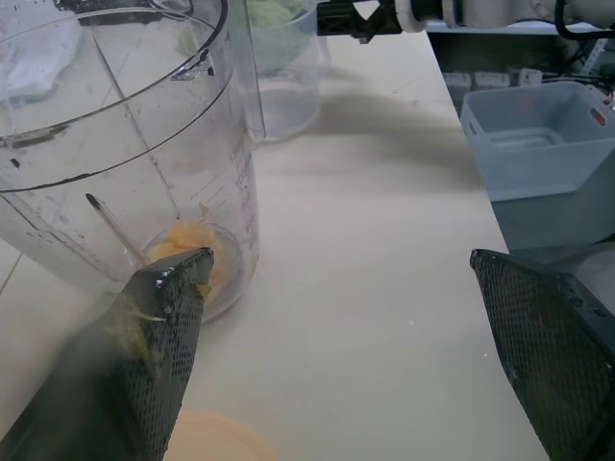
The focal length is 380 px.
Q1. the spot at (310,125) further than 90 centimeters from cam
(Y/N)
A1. N

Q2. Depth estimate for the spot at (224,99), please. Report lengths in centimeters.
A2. It's 14.5 centimeters away.

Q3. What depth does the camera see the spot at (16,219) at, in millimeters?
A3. The depth is 130 millimeters.

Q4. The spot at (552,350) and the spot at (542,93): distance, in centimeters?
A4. Best guess: 101.1 centimeters.

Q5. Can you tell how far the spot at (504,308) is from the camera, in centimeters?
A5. 8.4 centimeters or so.

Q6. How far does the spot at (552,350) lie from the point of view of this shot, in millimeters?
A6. Maybe 68 millimeters.

